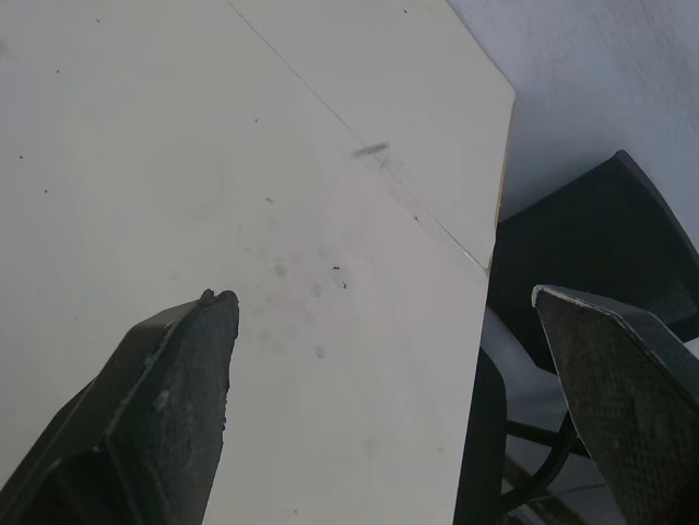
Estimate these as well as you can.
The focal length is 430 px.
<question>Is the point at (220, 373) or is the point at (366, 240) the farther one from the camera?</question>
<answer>point at (366, 240)</answer>
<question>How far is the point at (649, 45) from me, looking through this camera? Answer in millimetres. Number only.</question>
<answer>598</answer>
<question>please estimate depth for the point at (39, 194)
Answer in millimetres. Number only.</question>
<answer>174</answer>
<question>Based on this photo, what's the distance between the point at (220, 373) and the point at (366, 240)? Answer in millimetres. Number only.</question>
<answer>224</answer>
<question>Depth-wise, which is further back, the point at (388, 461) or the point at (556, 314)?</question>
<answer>point at (388, 461)</answer>
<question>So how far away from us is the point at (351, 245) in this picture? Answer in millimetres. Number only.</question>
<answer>294</answer>
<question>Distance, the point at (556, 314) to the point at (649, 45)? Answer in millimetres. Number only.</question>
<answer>703</answer>
